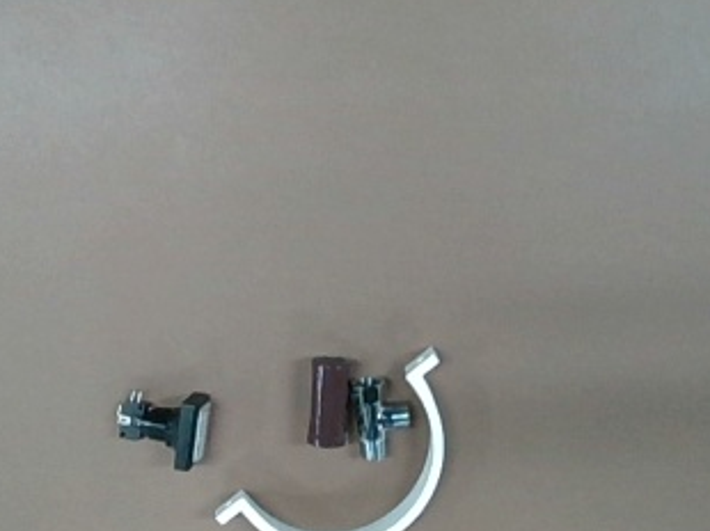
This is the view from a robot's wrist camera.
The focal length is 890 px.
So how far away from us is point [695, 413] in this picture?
Approximately 0.671m
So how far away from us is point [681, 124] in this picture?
Approximately 0.644m
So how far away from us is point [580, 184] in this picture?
Approximately 0.645m
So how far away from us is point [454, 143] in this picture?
Approximately 0.637m
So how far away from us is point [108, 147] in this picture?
Approximately 0.623m
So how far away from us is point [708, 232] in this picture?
Approximately 0.654m
